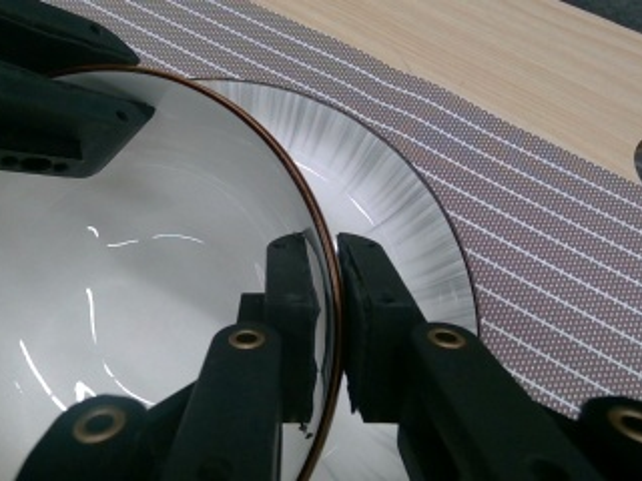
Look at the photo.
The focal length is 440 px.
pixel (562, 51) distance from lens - 25.3 cm
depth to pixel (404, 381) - 7.1 cm
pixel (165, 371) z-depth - 13.9 cm
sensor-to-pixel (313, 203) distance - 8.3 cm
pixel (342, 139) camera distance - 17.9 cm
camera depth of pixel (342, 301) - 8.1 cm
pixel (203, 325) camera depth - 14.2 cm
